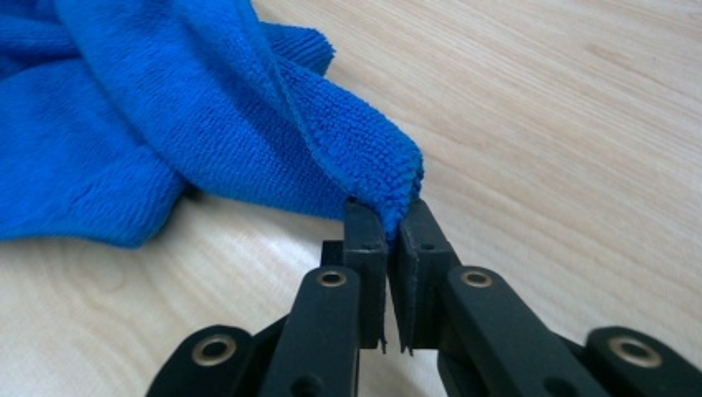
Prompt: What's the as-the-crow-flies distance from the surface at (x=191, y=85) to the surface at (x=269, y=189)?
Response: Around 5.5 centimetres.

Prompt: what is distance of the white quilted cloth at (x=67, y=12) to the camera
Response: White quilted cloth not visible.

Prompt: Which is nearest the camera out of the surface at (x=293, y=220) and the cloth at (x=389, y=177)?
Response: The cloth at (x=389, y=177).

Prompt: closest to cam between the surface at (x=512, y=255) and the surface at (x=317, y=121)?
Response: The surface at (x=317, y=121).

